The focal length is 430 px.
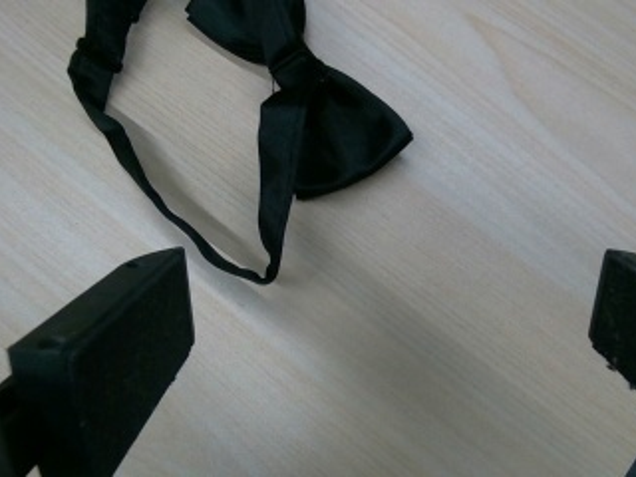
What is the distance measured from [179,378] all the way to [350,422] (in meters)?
0.065

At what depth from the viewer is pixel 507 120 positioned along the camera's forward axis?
166mm

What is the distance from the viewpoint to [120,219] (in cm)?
17.3

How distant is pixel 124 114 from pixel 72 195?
0.125ft

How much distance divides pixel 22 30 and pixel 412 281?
0.189 metres

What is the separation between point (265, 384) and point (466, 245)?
0.302 ft

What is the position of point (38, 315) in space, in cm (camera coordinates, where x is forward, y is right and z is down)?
(17.1, -10.5, 2.9)

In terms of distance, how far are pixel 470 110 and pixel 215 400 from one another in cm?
14.9

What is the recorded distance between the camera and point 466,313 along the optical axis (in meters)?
0.159

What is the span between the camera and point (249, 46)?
174 millimetres

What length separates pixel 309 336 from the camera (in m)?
0.162

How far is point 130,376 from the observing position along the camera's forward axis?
0.072 metres

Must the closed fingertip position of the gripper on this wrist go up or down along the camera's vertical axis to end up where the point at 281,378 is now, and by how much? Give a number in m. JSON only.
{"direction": "down", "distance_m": 0.043}

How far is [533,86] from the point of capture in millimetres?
167

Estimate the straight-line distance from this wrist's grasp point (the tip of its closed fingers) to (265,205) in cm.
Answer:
5.4

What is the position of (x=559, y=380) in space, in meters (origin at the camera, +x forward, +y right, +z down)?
(0.153, 0.090, 0.053)

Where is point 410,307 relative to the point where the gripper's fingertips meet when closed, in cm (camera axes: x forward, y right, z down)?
(5.0, 1.7, 1.7)

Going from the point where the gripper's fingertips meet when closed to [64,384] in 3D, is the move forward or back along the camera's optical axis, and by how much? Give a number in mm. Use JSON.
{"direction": "back", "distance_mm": 51}

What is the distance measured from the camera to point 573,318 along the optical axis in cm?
15.5

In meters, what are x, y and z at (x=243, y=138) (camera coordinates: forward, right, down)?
(0.174, -0.029, -0.040)

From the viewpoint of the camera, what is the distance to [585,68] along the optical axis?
166 millimetres

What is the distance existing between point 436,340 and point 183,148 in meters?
0.123
